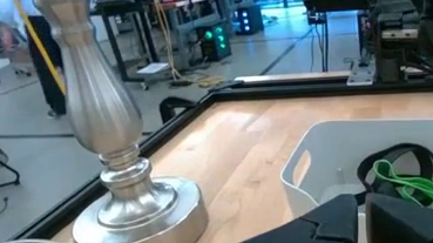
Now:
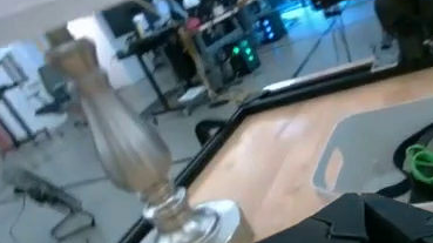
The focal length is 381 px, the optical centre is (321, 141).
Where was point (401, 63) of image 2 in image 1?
[376, 83]
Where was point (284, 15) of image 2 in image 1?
[264, 11]
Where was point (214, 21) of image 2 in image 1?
[192, 0]
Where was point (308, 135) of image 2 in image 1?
[275, 132]
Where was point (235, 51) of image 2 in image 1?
[208, 35]
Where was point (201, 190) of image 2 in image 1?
[158, 166]
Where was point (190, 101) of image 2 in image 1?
[150, 75]
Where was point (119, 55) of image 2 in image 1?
hidden
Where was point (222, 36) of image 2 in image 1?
[197, 18]
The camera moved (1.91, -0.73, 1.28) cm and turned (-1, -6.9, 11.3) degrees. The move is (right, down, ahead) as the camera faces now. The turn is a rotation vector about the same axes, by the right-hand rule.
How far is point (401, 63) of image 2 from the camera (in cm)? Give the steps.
Same point in image 1: (376, 83)
Lens distortion: small
Corrected for the turn = (376, 83) rotated by (1, 6.9, -11.3) degrees = (410, 60)
Shift in x = 410 - 401 = 9 px, too small to triangulate
Depth by eye ~ 69.6 cm
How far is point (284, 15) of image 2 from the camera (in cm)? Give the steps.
Same point in image 1: (264, 11)
Lens distortion: small
Corrected for the turn = (264, 11) rotated by (1, 6.9, -11.3) degrees = (285, 15)
Shift in x = 285 - 284 = 1 px, too small to triangulate
Depth by eye ~ 439.7 cm
